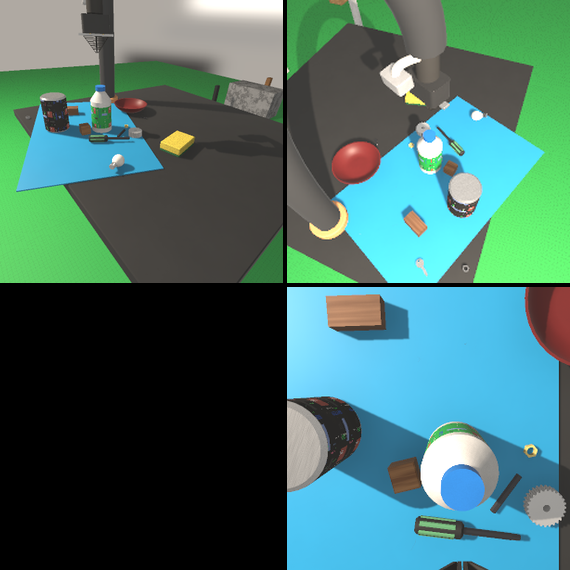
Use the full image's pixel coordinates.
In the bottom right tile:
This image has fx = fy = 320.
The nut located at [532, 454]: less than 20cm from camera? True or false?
False.
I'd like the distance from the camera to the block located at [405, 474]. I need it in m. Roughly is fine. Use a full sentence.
The distance from the camera to the block located at [405, 474] is 0.33m.
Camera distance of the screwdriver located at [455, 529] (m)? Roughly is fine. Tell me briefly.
The screwdriver located at [455, 529] sits 0.35m from the camera.
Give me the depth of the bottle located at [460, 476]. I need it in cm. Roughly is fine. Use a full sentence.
Along the camera's viewing axis, the bottle located at [460, 476] is 21cm out.
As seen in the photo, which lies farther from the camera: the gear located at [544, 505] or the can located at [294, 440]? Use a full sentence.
As for the gear located at [544, 505] and the can located at [294, 440], the farther away is the gear.
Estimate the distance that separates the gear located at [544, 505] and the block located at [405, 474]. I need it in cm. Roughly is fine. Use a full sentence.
As the crow flies, the gear located at [544, 505] to the block located at [405, 474] is 16cm.
